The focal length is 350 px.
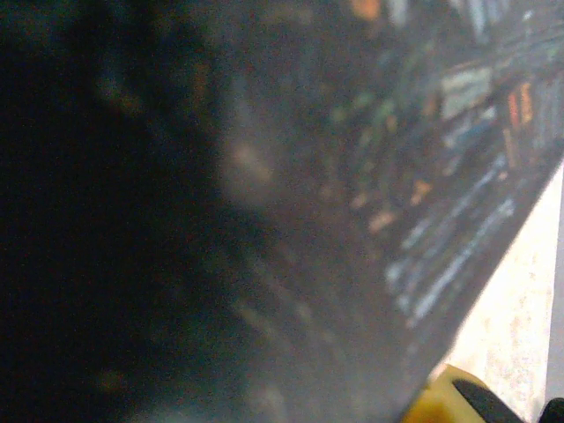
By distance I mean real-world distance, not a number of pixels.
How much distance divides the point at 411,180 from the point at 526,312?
0.281 metres

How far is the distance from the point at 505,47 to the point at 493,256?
175mm

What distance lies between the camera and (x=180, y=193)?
4.02 inches

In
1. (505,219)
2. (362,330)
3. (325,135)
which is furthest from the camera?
(505,219)

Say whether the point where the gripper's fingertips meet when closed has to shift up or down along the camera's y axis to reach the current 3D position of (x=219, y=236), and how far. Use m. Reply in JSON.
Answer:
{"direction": "up", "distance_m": 0.027}

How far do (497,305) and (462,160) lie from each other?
0.478ft

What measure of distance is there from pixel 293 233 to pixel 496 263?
247 millimetres

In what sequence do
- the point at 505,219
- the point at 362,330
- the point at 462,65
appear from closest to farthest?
1. the point at 362,330
2. the point at 462,65
3. the point at 505,219

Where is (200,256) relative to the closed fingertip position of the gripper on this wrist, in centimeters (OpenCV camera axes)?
(-2.4, -2.1, 1.5)

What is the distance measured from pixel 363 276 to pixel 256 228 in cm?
7.1

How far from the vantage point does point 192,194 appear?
105mm

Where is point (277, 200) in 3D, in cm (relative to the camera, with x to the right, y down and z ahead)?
(0.0, -0.5, 12.9)

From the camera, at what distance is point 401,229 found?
19.0 cm

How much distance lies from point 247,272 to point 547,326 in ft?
1.597

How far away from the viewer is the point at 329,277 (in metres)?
0.151

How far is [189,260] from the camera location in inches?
4.19

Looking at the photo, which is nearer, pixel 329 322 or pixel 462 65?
pixel 329 322

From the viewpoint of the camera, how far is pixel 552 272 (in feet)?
1.442

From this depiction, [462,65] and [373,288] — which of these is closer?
[373,288]

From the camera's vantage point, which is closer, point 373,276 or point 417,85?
point 373,276

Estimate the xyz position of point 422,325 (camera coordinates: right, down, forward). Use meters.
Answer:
(0.089, 0.068, 0.210)

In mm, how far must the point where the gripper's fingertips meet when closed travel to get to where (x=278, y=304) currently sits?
38

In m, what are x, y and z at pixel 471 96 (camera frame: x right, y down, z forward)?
(0.142, -0.086, 0.250)

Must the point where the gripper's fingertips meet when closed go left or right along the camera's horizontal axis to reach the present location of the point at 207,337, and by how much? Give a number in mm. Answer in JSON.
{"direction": "left", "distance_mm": 23}

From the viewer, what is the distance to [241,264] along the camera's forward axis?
12.0 cm

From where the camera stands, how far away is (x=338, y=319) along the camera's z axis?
156 mm

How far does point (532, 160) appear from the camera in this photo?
1.184 ft
